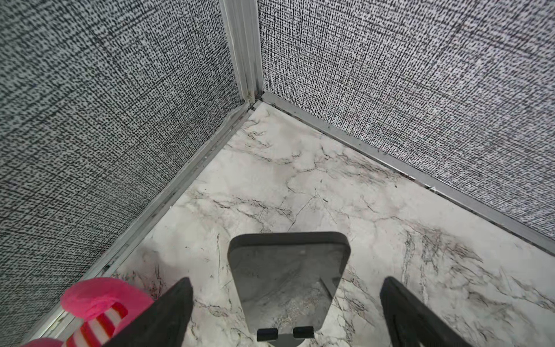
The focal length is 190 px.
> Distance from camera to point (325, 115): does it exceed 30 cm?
yes
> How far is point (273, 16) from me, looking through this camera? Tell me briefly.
31.5 cm.
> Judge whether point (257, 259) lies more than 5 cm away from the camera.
yes
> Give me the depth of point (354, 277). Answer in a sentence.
I'd say 27.0 cm.
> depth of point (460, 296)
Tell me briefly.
Looks like 26.3 cm.
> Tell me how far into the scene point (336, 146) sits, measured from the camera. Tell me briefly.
Somewhere near 35.6 cm.
